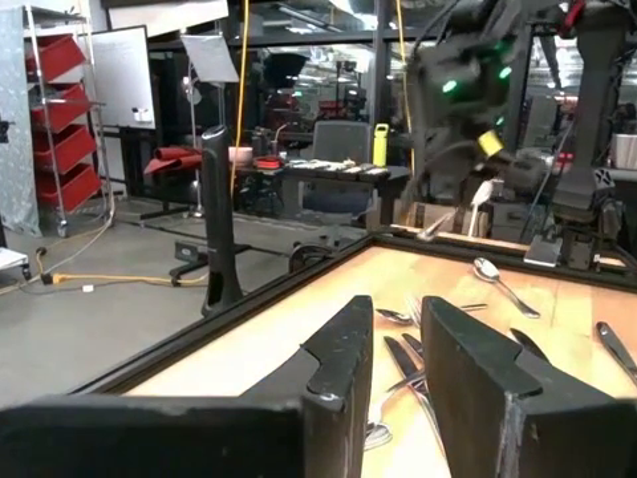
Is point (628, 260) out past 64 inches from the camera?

no

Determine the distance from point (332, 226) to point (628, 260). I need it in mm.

3098 millimeters

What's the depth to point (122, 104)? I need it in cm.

392.9 centimeters

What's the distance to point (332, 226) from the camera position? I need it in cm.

372.1 centimeters

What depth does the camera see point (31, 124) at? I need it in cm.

355.4 centimeters

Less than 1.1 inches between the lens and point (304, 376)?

no

